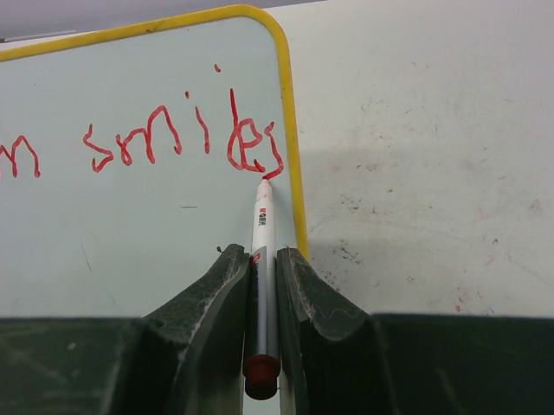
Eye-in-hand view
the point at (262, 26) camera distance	187 millimeters
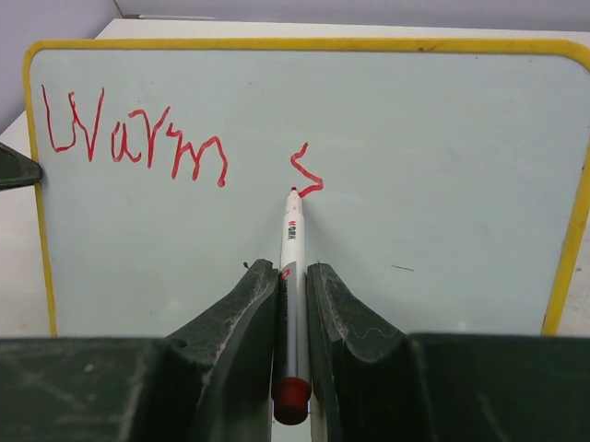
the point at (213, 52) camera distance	221 millimeters
